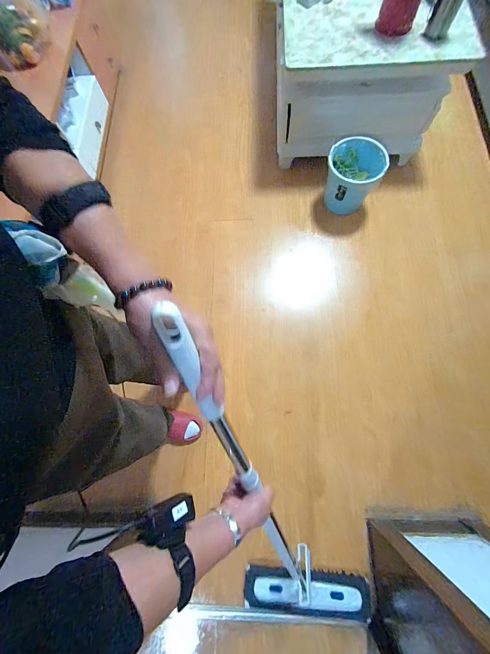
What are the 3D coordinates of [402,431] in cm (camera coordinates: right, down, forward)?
(59.8, 38.8, 107.8)

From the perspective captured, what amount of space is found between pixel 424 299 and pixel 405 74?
0.89 m

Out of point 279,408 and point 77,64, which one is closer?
point 279,408

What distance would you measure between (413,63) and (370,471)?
150.6cm

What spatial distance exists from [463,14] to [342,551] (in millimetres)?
1888

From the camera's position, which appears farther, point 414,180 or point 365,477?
point 414,180

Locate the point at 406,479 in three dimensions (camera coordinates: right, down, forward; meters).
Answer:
(0.581, 0.546, 1.035)

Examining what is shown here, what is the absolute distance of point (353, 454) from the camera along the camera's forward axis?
109.6cm

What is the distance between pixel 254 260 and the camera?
1.33 meters

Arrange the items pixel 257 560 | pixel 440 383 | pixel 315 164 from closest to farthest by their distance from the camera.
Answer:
pixel 257 560
pixel 440 383
pixel 315 164

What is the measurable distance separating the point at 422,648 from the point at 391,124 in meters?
1.82

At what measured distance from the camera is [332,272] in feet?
4.11

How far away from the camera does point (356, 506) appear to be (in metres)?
1.05

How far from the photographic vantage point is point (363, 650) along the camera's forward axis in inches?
41.84

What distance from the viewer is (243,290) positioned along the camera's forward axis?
1276 mm

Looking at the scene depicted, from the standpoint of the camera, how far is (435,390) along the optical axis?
1.12 meters

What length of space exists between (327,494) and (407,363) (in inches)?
24.07

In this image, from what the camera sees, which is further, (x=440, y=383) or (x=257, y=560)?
(x=440, y=383)

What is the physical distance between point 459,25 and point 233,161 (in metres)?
0.98

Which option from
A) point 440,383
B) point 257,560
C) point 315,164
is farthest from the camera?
point 315,164

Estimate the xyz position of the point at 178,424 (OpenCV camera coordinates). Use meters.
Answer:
(-0.259, 0.369, 1.086)

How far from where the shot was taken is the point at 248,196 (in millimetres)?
1386

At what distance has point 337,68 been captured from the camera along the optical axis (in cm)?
98.4
